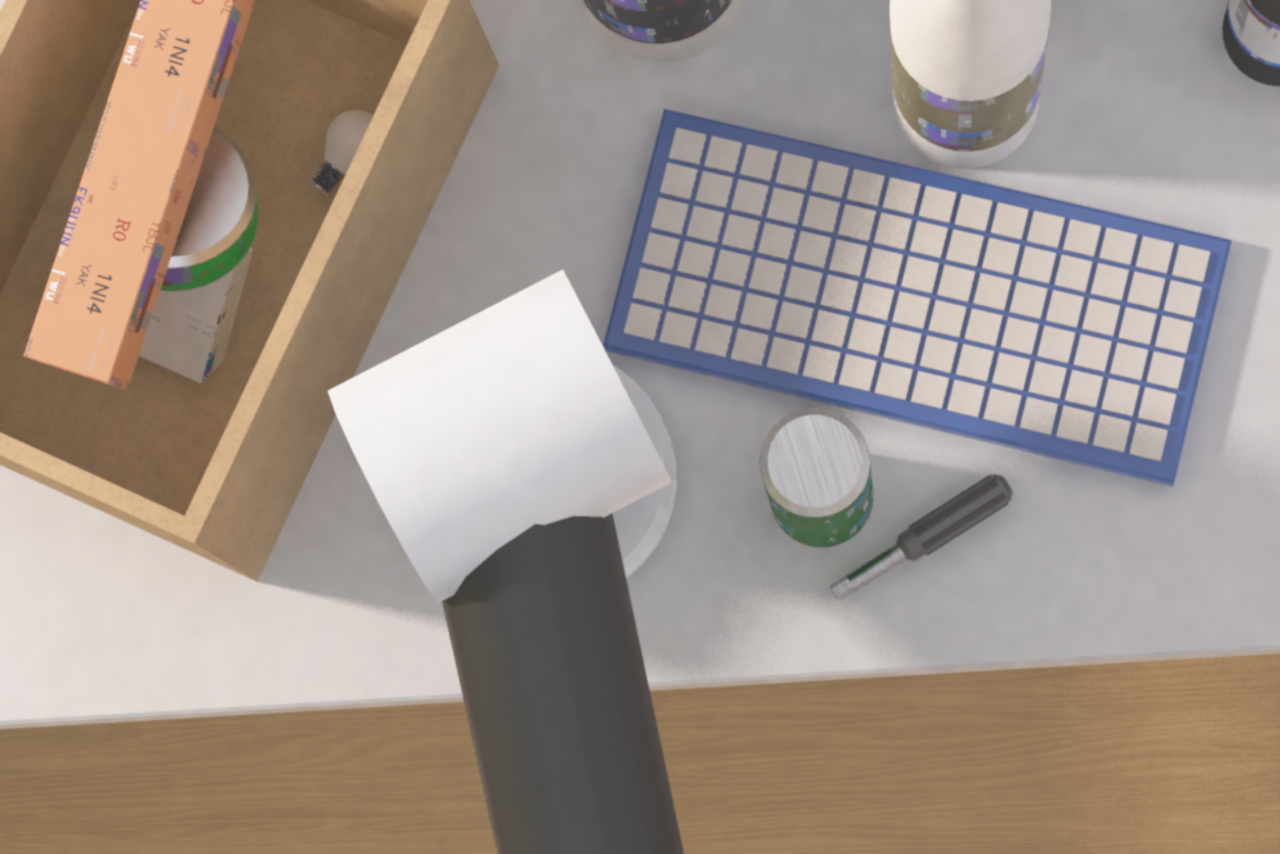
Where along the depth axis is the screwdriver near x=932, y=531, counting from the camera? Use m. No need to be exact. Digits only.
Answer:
1.9
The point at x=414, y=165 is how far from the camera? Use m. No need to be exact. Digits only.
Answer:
1.9
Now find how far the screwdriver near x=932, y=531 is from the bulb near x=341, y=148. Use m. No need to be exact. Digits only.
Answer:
0.4
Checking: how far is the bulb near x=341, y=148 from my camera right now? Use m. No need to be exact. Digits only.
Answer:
1.9
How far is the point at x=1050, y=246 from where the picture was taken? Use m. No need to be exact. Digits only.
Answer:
1.9
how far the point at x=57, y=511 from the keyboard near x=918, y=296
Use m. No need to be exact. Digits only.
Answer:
0.5
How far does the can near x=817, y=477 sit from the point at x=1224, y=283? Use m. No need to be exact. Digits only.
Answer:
0.3
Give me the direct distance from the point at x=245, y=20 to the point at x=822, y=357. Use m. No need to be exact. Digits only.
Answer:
0.3
